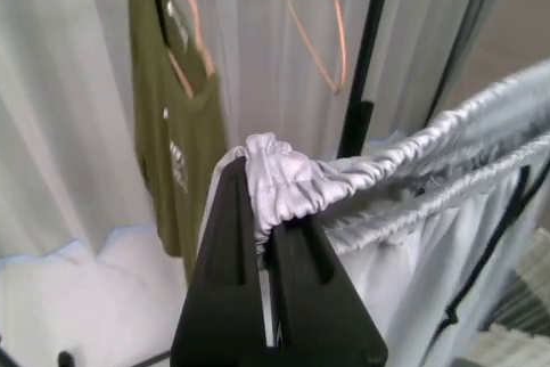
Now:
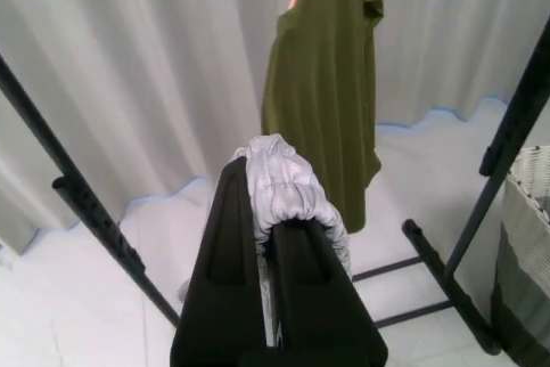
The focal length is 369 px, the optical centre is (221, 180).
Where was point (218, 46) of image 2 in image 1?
[92, 101]
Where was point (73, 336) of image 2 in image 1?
out of view
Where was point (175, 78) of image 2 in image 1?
[46, 131]
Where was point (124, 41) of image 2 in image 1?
out of view
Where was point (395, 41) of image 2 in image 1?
[258, 103]
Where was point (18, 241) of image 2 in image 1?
out of view
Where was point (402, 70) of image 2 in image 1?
[266, 128]
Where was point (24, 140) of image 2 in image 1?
out of view
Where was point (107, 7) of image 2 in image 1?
out of view
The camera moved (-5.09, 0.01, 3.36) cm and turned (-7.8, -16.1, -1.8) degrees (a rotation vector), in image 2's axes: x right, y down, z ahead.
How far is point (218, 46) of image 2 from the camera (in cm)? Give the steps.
Same point in image 1: (92, 101)
Lens distortion: small
Without the rotation = (92, 101) rotated by (7.8, 16.1, 1.8) degrees = (201, 50)
Disparity in x = 201 − 218 = -17 px
Pixels from centre = 201 − 221 = -20 px
Depth = (focal length × move right − pixels from centre × move ahead) ÷ disparity = (369 × (-5.09) − (-20) × 3.36) ÷ (-17) = (-1878.21 − (-67.2)) ÷ (-17) = -1811.01 ÷ (-17) = 106.5 cm
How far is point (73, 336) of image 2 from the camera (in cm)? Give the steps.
Same point in image 1: out of view, so can't triangulate
Depth ≈ 113.2 cm
